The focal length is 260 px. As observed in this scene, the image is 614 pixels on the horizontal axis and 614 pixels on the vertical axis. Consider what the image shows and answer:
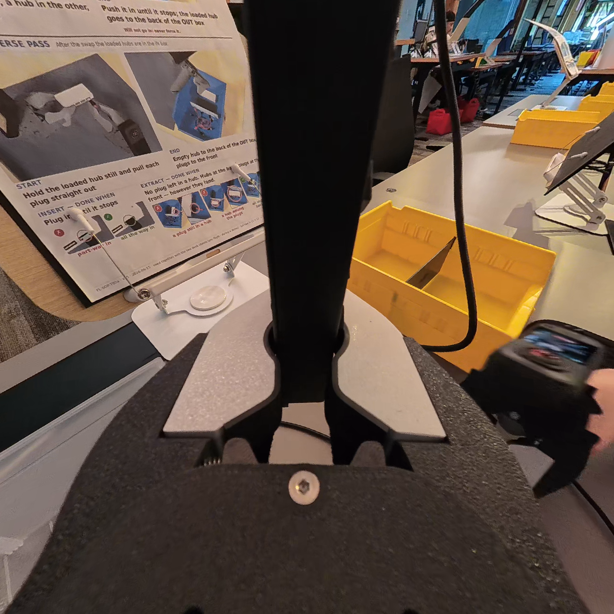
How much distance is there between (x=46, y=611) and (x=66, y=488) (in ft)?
1.032

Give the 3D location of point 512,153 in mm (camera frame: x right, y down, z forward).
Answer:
(898, -672, 1127)

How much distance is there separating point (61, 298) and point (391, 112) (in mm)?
1516

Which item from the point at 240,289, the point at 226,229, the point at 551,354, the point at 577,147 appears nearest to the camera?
the point at 551,354

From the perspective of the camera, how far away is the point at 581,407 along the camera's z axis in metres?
0.191

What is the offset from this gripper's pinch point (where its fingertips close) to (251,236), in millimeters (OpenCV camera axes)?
(-74, -86, 201)

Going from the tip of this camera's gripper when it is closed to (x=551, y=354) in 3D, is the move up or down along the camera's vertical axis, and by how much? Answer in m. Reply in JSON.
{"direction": "down", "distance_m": 0.039}

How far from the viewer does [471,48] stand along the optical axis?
4.066 m

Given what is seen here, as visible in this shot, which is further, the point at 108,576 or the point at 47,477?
the point at 47,477

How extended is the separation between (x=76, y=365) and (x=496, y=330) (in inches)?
21.81

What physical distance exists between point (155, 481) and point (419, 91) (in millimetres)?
4910

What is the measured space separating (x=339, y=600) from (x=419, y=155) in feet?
13.483

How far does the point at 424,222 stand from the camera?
0.480 metres

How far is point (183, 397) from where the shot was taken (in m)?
0.070

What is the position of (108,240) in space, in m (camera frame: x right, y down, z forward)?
(-0.198, -0.066, 0.257)

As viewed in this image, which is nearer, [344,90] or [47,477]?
[344,90]

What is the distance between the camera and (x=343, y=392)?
72 millimetres

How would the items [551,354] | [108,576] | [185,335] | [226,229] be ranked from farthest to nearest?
[185,335]
[226,229]
[551,354]
[108,576]

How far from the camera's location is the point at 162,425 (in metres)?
0.064

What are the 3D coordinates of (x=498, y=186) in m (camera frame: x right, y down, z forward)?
(0.653, -0.410, 0.878)

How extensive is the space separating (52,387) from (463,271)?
1.701ft

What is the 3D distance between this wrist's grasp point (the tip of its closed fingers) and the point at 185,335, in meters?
0.328

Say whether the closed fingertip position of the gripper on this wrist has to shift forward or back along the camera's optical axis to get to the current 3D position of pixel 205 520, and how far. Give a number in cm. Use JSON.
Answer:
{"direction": "back", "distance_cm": 9.9}

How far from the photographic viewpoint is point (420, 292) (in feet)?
1.070

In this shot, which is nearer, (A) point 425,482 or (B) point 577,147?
(A) point 425,482

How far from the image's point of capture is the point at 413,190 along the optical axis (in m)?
0.878

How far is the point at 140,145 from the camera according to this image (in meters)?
0.261
